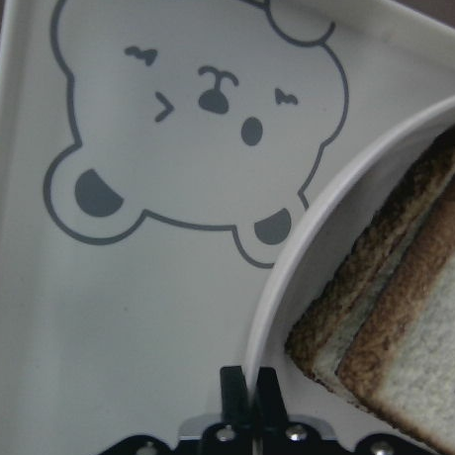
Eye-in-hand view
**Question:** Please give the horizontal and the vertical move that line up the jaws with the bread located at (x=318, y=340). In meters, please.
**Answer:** 0.029 m to the right, 0.014 m up

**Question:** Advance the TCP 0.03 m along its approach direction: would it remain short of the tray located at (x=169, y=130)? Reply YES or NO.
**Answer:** NO

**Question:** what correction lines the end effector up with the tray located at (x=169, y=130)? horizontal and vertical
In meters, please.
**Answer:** 0.027 m to the left, 0.094 m up

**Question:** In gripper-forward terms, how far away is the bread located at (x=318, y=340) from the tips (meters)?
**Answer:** 0.018 m

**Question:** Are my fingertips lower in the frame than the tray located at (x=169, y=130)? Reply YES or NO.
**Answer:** YES

